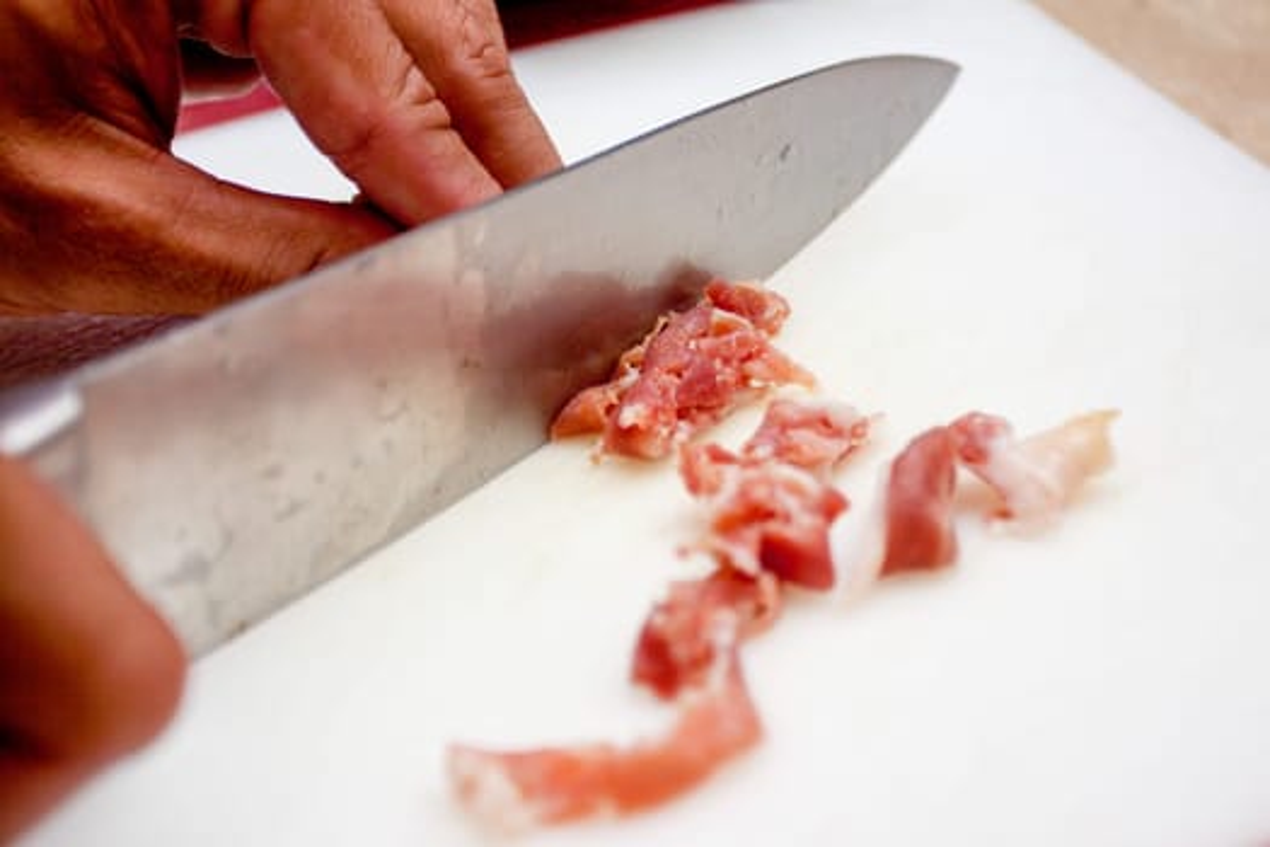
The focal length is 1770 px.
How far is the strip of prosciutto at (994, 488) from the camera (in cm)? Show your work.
Endpoints: (860, 542), (1111, 438)
True size ≈ 4.2 cm
Apparent size = √((1111 − 860)² + (542 − 438)²) = 272 px
Depth = focal length × true size / apparent size = 1770 × 4.2 / 272 = 27.3 cm
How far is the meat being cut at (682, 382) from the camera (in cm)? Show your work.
Endpoints: (551, 426), (789, 311)
True size ≈ 4.5 cm
Apparent size = √((789 − 551)² + (426 − 311)²) = 264 px
Depth = focal length × true size / apparent size = 1770 × 4.5 / 264 = 30.2 cm
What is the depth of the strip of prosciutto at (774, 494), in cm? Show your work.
Endpoints: (787, 396), (788, 584)
True size ≈ 2.8 cm
Apparent size = √((788 − 787)² + (584 − 396)²) = 188 px
Depth = focal length × true size / apparent size = 1770 × 2.8 / 188 = 26.4 cm
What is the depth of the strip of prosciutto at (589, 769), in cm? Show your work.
Endpoints: (463, 807), (753, 702)
True size ≈ 4.2 cm
Apparent size = √((753 − 463)² + (807 − 702)²) = 308 px
Depth = focal length × true size / apparent size = 1770 × 4.2 / 308 = 24.1 cm
